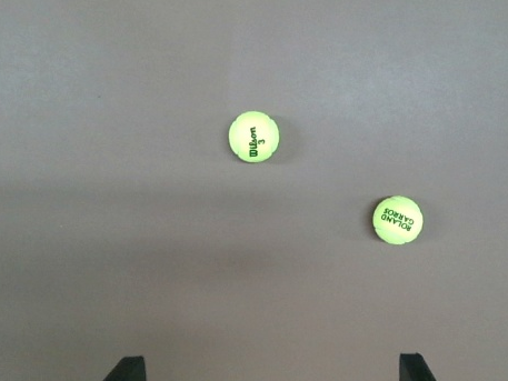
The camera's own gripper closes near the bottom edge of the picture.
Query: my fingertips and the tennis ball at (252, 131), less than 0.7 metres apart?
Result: Yes
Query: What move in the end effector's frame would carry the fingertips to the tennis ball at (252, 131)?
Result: Left: 0.049 metres, up: 0.110 metres, forward: 0.416 metres
